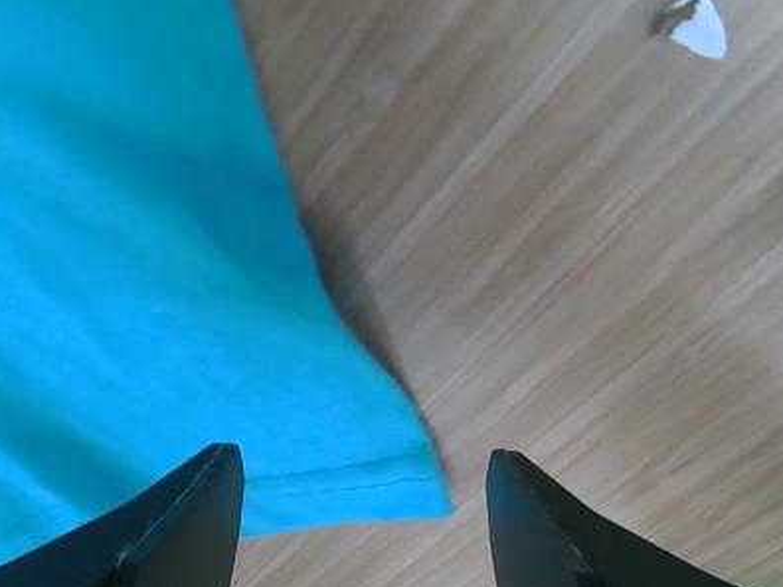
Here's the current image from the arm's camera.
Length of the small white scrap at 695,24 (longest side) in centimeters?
1.4 centimetres
